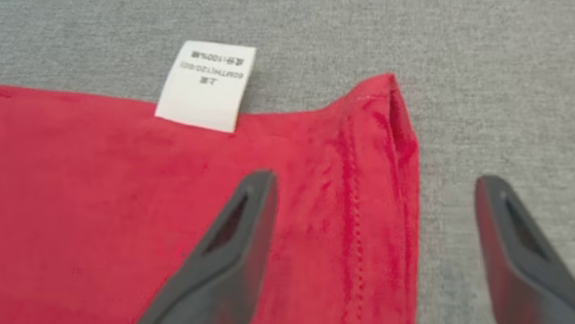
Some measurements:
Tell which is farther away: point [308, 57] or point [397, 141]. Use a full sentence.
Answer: Depth comparison of point [308, 57] and point [397, 141]: the farther is point [308, 57].
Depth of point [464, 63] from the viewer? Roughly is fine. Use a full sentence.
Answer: Point [464, 63] is at a depth of 17 cm.
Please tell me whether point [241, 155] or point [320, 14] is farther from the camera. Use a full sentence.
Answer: Comparing point [241, 155] with point [320, 14], the object at greater depth is point [320, 14].
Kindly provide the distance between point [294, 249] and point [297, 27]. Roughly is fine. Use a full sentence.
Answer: Point [294, 249] and point [297, 27] are 10 cm apart.
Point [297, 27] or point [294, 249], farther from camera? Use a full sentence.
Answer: Between point [297, 27] and point [294, 249], the greater distance from the camera belongs to point [297, 27].
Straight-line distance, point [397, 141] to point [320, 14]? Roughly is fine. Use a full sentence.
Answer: The distance separating point [397, 141] and point [320, 14] is roughly 8 cm.
